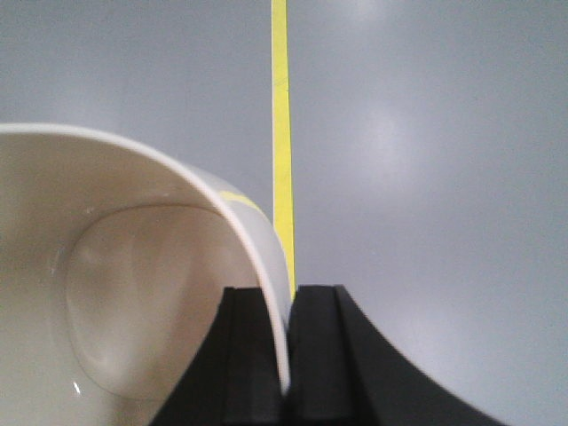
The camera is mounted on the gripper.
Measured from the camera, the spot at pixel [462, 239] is 1150 mm away.
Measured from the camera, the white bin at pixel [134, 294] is 188 mm away.
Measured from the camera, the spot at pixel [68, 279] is 182 mm away.
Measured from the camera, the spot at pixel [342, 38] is 1569 mm away.
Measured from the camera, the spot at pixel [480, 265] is 1117 mm away.
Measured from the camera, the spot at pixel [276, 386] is 81 mm away.
